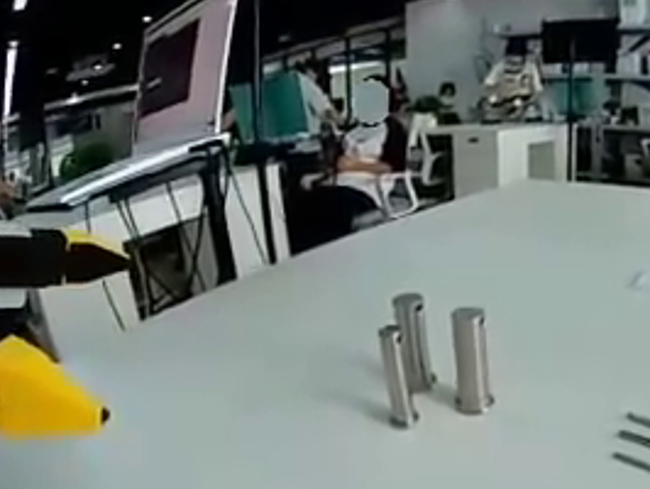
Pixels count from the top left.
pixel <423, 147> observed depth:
3873 millimeters
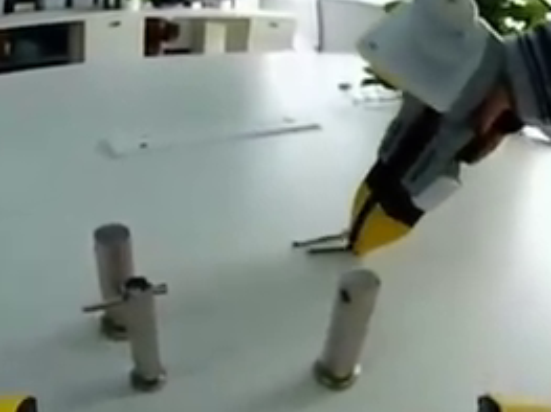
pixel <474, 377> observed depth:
230 millimeters
